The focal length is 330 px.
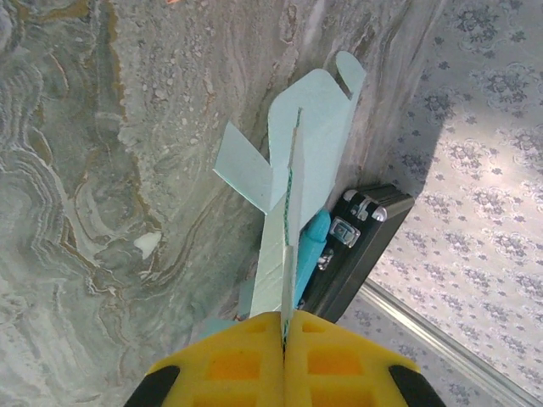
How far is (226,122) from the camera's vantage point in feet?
0.672

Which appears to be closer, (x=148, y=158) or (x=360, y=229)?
(x=148, y=158)

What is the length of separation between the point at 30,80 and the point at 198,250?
0.547ft

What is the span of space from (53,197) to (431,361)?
0.888m

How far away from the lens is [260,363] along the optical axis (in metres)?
0.065

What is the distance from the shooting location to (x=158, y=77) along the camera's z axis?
15.3 centimetres

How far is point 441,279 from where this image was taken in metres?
0.703

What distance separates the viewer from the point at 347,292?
553mm

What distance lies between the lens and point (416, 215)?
64.3cm

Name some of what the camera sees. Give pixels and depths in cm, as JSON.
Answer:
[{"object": "sheet", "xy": [310, 136], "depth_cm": 27.7}]

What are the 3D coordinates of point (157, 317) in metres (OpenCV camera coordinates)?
(-0.095, 0.092, 0.267)

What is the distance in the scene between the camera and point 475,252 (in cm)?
59.8

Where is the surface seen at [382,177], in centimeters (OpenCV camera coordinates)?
(18.9, -4.7, 59.1)

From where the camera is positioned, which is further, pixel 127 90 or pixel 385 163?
pixel 385 163

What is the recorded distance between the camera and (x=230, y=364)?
0.070 meters

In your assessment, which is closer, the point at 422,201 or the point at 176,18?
the point at 176,18

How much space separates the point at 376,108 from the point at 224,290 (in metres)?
0.265

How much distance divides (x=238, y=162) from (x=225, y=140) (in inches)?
0.97
